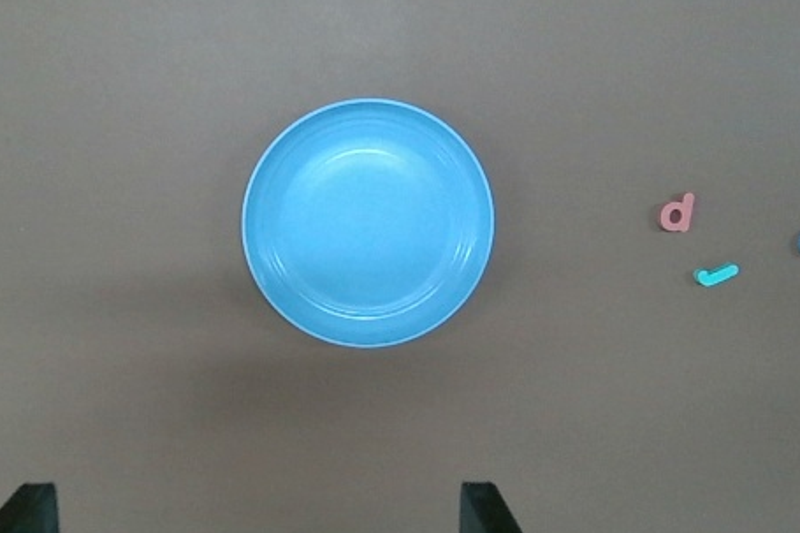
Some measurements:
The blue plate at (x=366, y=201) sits 402 mm from the gripper's fingertips.
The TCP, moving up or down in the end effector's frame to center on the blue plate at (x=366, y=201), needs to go 59 mm up.
